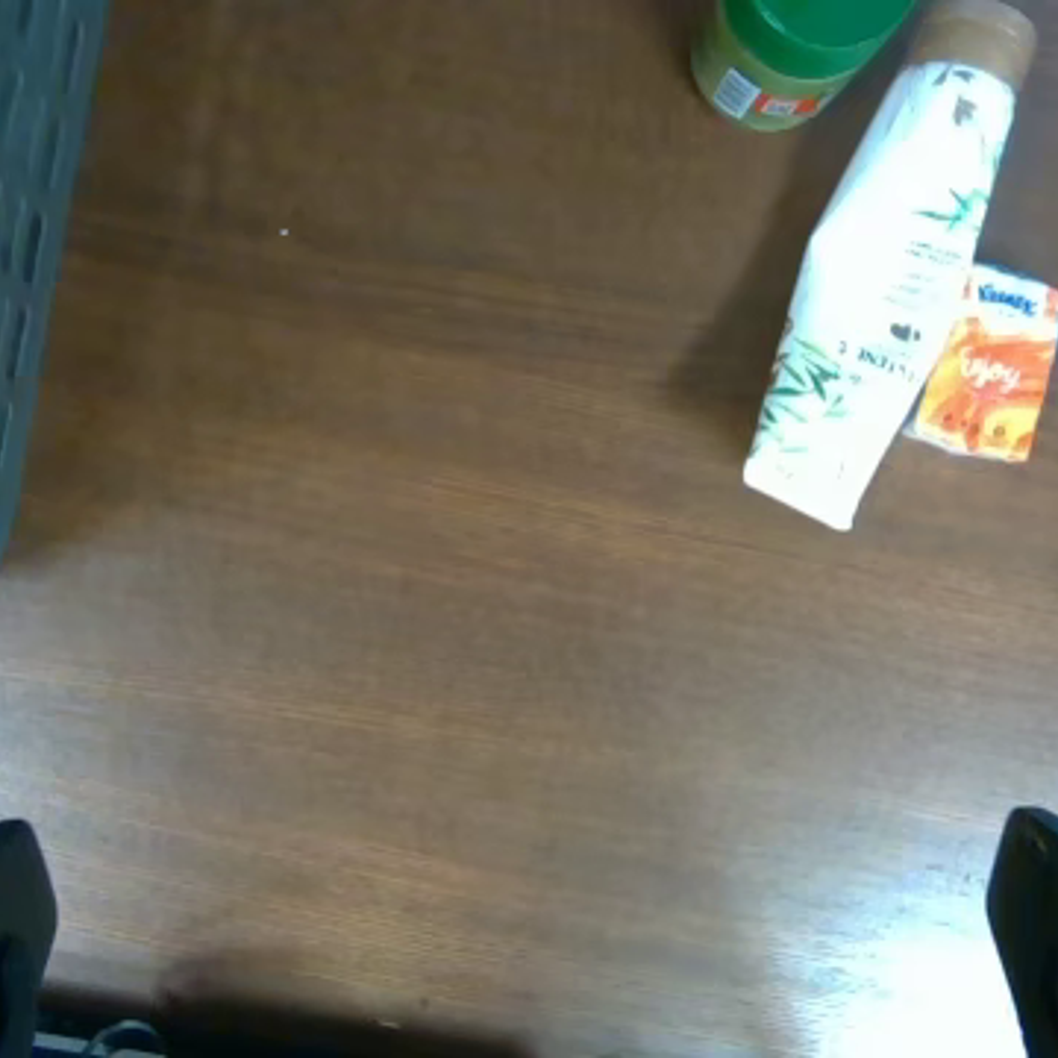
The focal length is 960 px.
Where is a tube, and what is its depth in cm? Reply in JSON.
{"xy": [900, 221], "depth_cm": 38.5}
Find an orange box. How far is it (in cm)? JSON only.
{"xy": [985, 392], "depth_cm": 40.0}
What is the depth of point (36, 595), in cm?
41.2
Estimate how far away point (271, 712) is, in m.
0.419
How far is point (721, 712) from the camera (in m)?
0.428
